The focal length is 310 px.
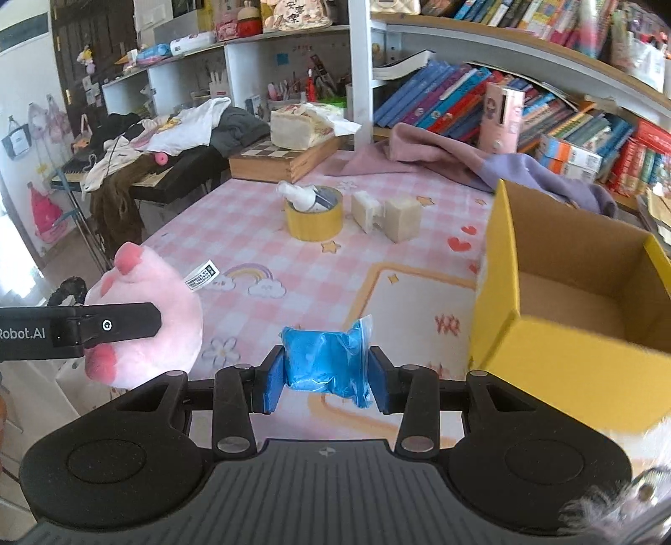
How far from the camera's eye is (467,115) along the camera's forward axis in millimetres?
590

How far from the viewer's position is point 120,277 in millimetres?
155

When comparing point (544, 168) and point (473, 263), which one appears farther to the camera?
point (544, 168)

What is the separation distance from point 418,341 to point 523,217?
20.0 cm

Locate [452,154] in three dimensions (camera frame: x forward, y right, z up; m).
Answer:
(0.535, 0.246, 0.240)

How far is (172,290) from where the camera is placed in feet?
0.542

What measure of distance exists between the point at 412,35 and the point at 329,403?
92.7 cm

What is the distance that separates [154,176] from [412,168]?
595 mm

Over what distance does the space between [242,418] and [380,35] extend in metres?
0.940

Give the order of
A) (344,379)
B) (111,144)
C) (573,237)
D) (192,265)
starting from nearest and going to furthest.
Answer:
(344,379) < (573,237) < (192,265) < (111,144)

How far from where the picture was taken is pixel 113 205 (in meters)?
0.658

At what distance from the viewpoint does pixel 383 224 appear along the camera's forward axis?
0.427 metres

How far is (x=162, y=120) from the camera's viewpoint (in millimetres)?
755

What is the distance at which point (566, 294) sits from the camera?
32.4 centimetres

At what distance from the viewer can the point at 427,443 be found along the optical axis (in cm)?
5.5

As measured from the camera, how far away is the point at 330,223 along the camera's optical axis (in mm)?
420

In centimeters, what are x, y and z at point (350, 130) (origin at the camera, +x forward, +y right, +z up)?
(54.0, 5.0, 27.9)

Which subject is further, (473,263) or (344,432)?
(473,263)

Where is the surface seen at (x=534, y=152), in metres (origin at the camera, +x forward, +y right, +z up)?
(0.557, 0.482, 0.289)

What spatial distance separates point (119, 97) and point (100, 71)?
0.582 meters

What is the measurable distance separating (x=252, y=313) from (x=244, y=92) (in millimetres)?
807

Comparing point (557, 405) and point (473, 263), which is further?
point (473, 263)

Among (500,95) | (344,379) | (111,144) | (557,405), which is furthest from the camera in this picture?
(111,144)
